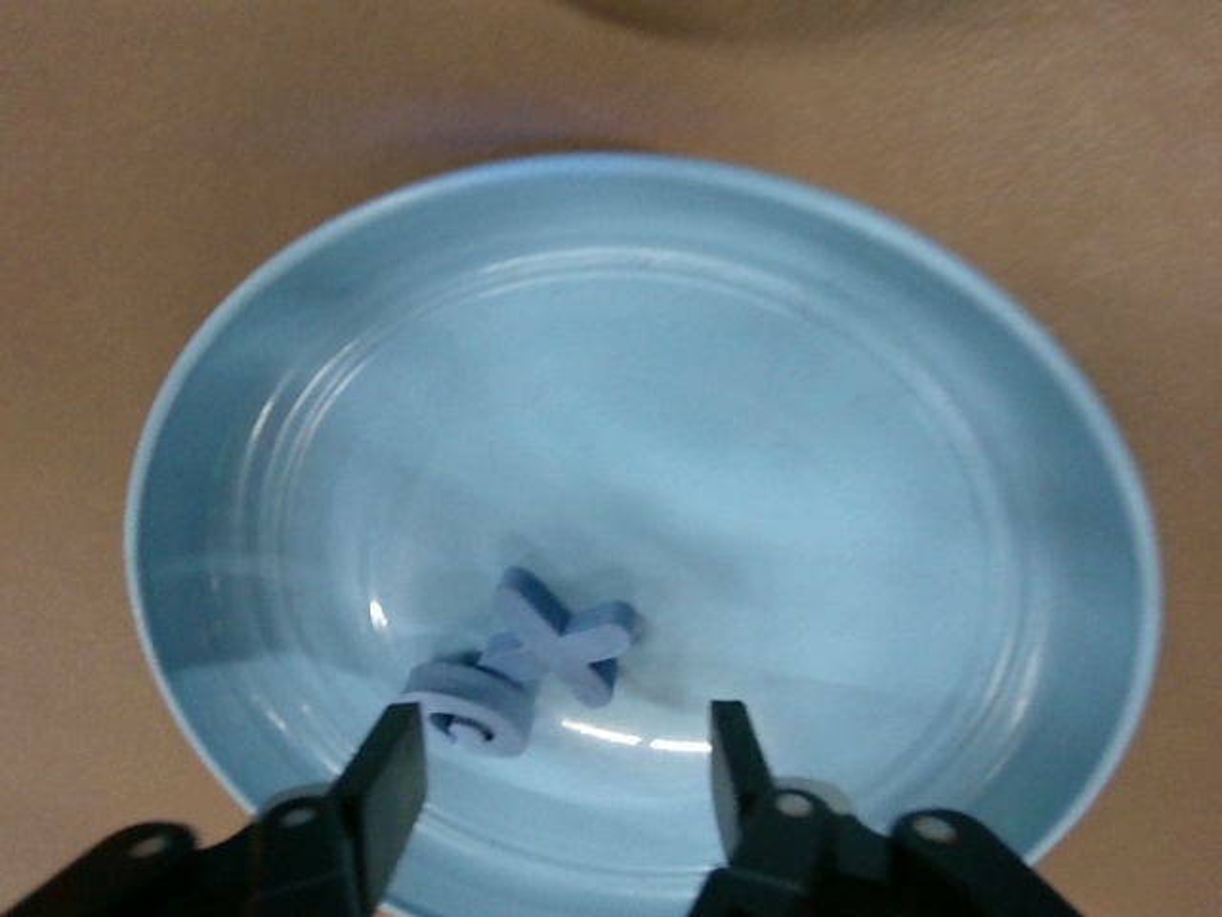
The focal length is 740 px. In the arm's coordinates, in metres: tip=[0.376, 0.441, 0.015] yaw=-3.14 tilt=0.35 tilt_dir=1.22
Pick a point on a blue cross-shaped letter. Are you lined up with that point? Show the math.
Blue cross-shaped letter: pixel (579, 644)
Going straight down, the gripper lands at: (575, 689)
Error right in the image ≈ 0.003 m
Error up in the image ≈ 0.020 m
Image right, in the arm's axes = (cos(yaw), sin(yaw)) = (cos(-3.14), sin(-3.14)) = (-1.000, -0.002)
Image up, in the arm's axes = (-sin(yaw), cos(yaw)) = (0.002, -1.000)
Move = error right × image right + error up × image up = 0.003 × (-1.000, -0.002) + 0.020 × (0.002, -1.000) = (-0.003, -0.020) m
New position = tip + move = (0.376, 0.441) + (-0.003, -0.020) = (0.373, 0.421) m
Length of the move = √((-0.003)² + (-0.020)²) = 0.02022 m
Lined up (within 0.02 m)? 0.02022 ≥ 0.02, so no
